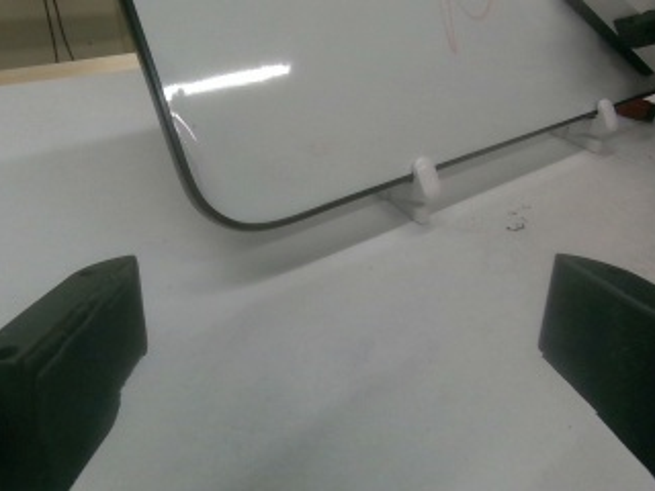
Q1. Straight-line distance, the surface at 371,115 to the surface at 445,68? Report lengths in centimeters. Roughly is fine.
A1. 6 centimeters

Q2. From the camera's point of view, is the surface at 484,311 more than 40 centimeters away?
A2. no

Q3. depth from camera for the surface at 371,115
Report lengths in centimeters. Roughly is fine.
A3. 22 centimeters

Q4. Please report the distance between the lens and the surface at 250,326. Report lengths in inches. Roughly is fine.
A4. 7 inches

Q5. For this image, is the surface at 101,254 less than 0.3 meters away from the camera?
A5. yes

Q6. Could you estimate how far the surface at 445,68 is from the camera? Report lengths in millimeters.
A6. 248 millimeters

